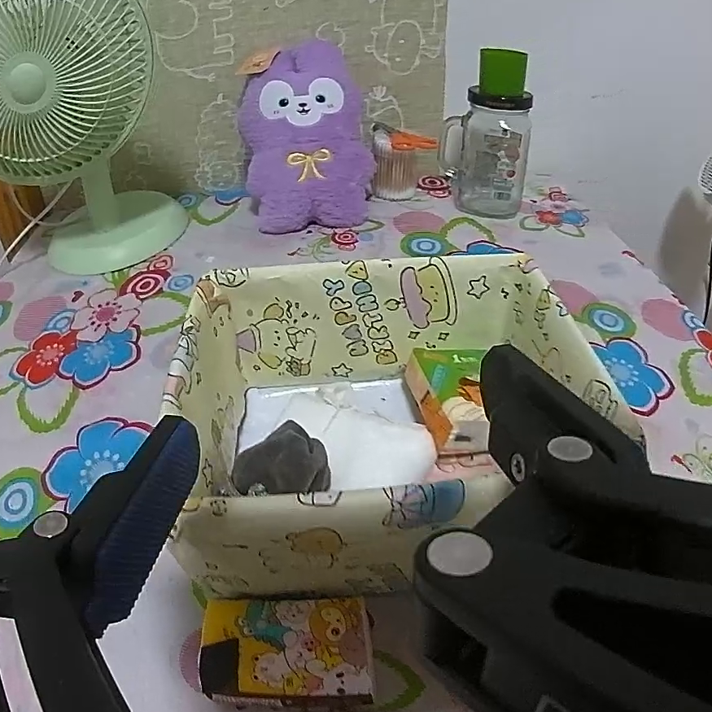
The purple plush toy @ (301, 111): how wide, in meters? around 0.125 m
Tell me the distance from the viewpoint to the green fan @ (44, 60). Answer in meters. around 0.305 m
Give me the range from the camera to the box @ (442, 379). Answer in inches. around 10.8 in
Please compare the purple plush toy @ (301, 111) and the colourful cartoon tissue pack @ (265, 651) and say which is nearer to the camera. the colourful cartoon tissue pack
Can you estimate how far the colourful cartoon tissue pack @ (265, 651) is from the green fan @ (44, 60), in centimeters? around 42.3 cm
